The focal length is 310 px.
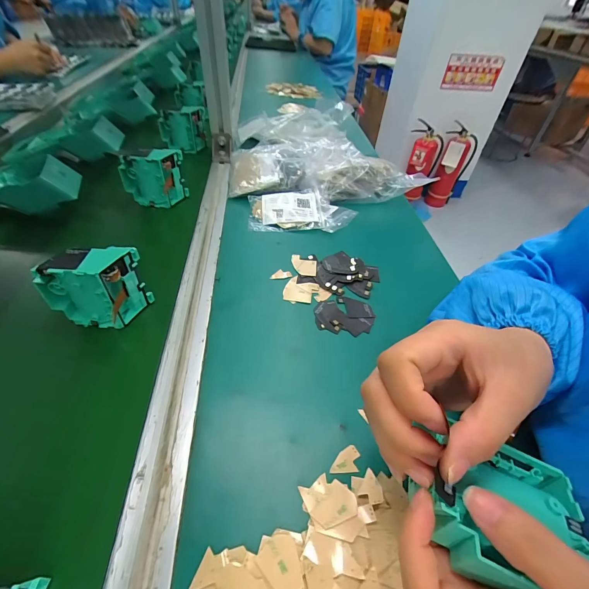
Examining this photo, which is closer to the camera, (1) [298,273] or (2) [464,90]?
(1) [298,273]

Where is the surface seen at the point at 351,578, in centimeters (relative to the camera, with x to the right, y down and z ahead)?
(3.4, 16.6, 18.1)

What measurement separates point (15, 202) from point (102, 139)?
0.199m

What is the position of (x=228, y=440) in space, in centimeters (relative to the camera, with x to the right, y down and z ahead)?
(-5.2, 11.4, 24.3)

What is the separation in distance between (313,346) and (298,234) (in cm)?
18.7

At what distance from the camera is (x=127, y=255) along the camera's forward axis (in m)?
0.284

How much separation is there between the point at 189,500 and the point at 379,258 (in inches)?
13.36

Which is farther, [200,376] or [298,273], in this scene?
[298,273]

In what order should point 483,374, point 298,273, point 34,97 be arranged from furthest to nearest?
point 34,97 → point 298,273 → point 483,374

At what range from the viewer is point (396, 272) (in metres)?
0.400

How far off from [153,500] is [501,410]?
220mm

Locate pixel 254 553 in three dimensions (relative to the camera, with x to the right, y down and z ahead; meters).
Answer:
(-0.025, 0.159, 0.190)

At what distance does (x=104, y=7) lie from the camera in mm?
1505

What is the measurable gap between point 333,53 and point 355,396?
6.292 feet

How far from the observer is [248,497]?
0.217 metres

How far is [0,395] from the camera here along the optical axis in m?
0.659

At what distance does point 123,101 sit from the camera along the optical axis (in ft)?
2.190

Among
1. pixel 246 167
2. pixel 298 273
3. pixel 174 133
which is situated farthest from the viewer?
pixel 174 133

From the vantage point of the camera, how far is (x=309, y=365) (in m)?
0.293

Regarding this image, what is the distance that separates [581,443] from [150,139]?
0.884 metres

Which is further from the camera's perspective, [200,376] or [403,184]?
[403,184]

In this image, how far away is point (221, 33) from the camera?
1.636 feet

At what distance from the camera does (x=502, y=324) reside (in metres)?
0.225
